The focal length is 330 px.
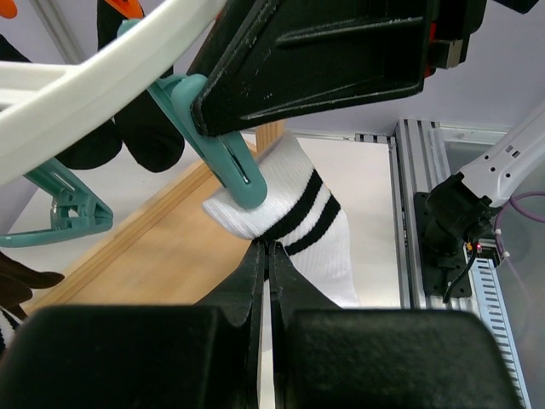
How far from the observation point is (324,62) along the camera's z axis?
11.2cm

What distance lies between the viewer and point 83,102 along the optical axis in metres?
0.086

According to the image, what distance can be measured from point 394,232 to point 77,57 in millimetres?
765

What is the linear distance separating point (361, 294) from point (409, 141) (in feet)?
1.228

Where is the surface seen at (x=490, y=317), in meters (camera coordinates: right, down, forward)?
(0.325, 0.165, 0.494)

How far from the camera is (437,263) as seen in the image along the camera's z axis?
0.534 metres

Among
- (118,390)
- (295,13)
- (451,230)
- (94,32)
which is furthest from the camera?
(94,32)

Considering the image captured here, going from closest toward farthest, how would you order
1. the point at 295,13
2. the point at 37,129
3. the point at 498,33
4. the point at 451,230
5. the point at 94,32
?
the point at 37,129
the point at 295,13
the point at 451,230
the point at 498,33
the point at 94,32

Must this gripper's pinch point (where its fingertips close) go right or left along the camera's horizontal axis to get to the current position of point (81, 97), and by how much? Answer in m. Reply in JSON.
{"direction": "left", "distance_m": 0.048}

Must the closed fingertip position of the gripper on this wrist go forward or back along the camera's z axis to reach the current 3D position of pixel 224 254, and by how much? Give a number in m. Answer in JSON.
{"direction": "forward", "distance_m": 0.414}

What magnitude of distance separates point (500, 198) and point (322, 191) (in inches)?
14.52

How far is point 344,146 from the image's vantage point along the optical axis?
0.711 meters

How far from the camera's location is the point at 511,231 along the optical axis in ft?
1.920

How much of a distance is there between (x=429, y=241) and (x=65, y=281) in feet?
1.909

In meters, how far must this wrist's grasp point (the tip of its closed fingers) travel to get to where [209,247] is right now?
0.439

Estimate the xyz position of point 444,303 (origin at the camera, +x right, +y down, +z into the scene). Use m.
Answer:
(0.262, 0.147, 0.504)

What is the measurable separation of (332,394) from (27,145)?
88 millimetres

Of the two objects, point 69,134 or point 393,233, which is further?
point 393,233

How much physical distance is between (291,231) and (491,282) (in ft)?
1.693

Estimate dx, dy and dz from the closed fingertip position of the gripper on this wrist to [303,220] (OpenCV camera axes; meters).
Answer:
(0.016, -0.013, 0.009)

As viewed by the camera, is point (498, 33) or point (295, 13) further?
point (498, 33)

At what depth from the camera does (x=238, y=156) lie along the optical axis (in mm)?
123

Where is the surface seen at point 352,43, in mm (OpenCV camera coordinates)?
(27, -56, 112)

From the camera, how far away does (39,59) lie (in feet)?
2.173

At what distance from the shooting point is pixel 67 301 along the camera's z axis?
523 mm

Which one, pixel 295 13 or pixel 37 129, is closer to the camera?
pixel 37 129

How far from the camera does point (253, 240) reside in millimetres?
142
